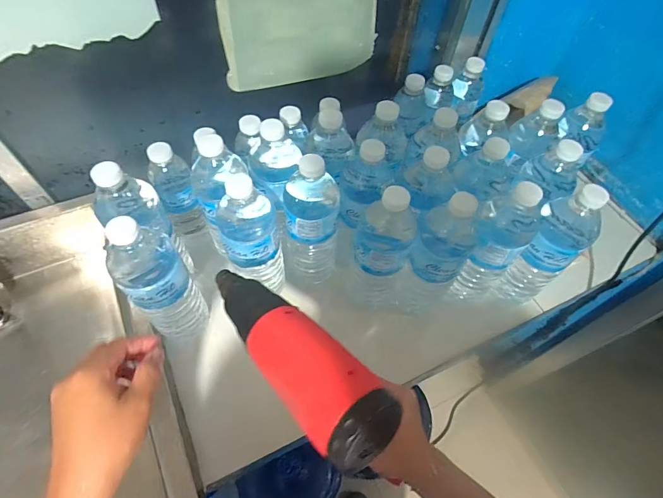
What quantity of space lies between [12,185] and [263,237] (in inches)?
14.06

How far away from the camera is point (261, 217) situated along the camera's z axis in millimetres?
483

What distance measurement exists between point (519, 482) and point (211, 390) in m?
1.26

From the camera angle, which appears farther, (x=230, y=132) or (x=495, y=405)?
(x=495, y=405)

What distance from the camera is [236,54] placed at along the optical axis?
20.59 inches

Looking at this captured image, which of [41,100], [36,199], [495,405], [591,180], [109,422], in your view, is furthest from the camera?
[495,405]

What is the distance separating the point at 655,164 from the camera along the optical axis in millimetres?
706

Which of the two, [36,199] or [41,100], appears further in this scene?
[36,199]

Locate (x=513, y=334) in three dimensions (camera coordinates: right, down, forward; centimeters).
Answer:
(57.3, 26.7, 120.6)

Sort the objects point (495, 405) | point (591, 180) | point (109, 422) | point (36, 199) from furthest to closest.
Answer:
point (495, 405) > point (591, 180) > point (36, 199) > point (109, 422)

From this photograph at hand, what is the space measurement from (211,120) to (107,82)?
0.14 meters

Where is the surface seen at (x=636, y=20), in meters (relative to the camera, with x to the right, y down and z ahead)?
(0.532, -0.399, 0.669)

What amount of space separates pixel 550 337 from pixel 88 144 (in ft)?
3.86

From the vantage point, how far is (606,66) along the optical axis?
0.74 metres

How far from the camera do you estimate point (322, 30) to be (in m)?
0.55

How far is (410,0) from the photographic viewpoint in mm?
858

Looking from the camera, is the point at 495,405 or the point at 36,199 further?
the point at 495,405

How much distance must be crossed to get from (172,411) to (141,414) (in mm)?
226

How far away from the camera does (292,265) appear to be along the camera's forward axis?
0.65m

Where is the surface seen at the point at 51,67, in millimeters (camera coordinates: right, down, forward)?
(-329, -213, 450)

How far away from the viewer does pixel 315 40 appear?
0.56 m

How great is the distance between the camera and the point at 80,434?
0.892 ft

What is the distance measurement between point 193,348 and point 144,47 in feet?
1.38
